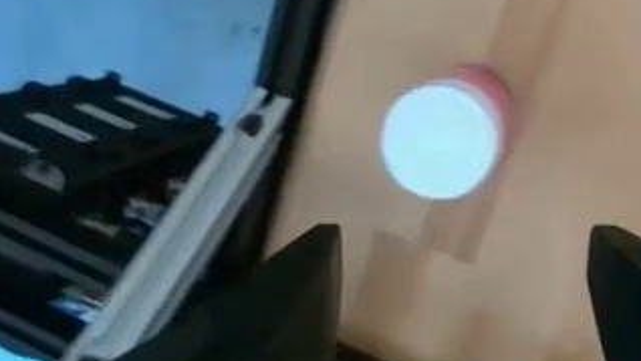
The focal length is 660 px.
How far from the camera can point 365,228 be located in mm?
321

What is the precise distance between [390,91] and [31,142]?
0.23 m

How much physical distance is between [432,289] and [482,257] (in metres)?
0.03

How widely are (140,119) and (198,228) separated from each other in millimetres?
215

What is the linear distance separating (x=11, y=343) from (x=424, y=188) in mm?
267

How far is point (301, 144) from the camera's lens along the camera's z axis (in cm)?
32.3

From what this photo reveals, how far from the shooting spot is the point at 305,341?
80 mm

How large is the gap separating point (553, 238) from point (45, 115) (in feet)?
1.08

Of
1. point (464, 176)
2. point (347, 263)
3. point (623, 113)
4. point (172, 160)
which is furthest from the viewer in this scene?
point (172, 160)

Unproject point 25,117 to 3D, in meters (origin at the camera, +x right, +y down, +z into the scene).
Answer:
(-0.180, -0.040, 0.432)

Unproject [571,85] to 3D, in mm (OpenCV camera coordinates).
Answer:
(107, -40, 265)

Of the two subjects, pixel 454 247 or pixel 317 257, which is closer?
pixel 317 257

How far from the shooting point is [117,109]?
49.1 centimetres

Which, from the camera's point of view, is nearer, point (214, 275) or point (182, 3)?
point (214, 275)

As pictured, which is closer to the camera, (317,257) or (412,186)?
(317,257)

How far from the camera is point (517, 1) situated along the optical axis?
0.27 metres

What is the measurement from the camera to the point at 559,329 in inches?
11.63

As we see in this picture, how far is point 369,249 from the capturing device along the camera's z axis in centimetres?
32.3

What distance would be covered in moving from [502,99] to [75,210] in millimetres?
245

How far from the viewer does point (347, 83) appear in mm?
305

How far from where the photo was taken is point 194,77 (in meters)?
1.26

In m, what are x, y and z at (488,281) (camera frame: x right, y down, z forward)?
(0.080, 0.047, 0.303)

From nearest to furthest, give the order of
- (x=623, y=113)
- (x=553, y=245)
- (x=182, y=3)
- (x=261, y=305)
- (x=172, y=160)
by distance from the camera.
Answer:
(x=261, y=305)
(x=623, y=113)
(x=553, y=245)
(x=172, y=160)
(x=182, y=3)
